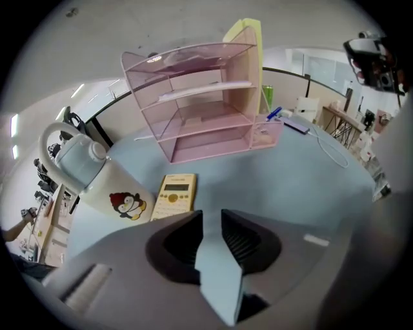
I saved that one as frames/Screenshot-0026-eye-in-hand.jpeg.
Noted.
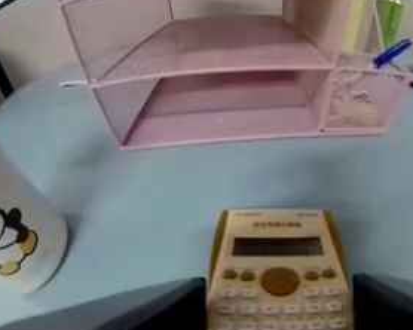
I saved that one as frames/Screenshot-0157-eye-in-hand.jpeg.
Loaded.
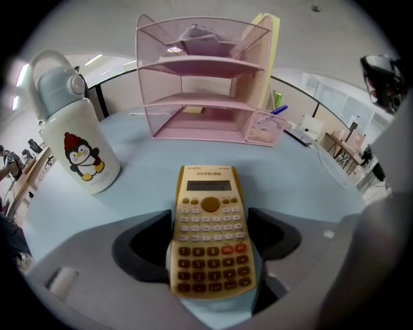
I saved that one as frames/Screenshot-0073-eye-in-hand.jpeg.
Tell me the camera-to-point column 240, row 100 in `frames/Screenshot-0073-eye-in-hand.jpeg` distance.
about 255 millimeters
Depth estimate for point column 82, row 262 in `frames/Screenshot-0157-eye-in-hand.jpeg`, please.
about 178 millimeters
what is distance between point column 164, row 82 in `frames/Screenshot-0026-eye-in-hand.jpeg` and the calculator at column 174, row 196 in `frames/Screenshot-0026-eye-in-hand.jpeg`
about 384 millimeters
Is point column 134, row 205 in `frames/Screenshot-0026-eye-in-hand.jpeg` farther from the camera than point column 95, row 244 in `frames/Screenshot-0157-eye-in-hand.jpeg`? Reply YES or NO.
NO
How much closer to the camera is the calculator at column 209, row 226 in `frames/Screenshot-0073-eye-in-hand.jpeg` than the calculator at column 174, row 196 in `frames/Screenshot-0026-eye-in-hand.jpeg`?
115 millimeters
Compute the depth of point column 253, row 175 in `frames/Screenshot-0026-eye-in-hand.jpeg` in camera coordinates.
about 202 millimeters
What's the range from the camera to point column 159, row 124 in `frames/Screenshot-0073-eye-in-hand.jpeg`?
about 247 millimeters
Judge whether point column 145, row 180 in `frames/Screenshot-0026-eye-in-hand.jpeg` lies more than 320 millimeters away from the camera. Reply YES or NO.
NO
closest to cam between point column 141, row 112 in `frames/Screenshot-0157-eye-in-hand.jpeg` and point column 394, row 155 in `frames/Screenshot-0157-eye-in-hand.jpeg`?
point column 394, row 155 in `frames/Screenshot-0157-eye-in-hand.jpeg`
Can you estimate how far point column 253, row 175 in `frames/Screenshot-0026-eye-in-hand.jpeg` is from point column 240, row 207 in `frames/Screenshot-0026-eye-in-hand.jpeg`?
about 78 millimeters
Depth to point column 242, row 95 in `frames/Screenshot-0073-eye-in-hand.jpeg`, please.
about 238 millimeters
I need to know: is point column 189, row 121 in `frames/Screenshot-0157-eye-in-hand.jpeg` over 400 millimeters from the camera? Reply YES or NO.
NO
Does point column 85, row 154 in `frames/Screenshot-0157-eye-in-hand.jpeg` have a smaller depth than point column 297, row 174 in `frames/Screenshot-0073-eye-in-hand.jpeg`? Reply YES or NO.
NO
